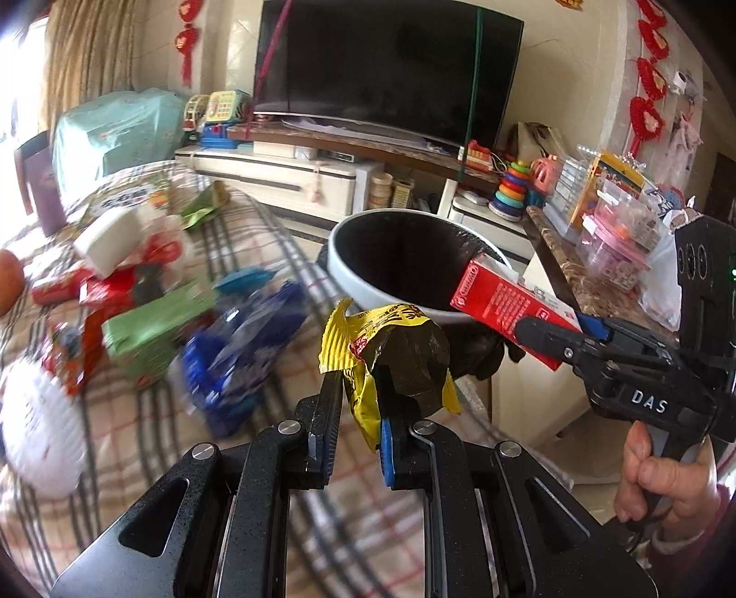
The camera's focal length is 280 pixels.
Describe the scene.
Two black grippers are being used in a living room, one holding a crumpled wrapper and the other a small carton near a lined bin. Assorted packaging lies on a plaid cloth to the left. A large TV stands in the background, with red decorations hanging on the walls.

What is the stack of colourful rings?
A toy ring stacker

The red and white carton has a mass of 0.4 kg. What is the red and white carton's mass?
The red and white carton has a mass of 0.4 kg.

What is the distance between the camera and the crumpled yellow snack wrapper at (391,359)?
The depth is 91 mm.

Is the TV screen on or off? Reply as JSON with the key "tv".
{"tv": "off"}

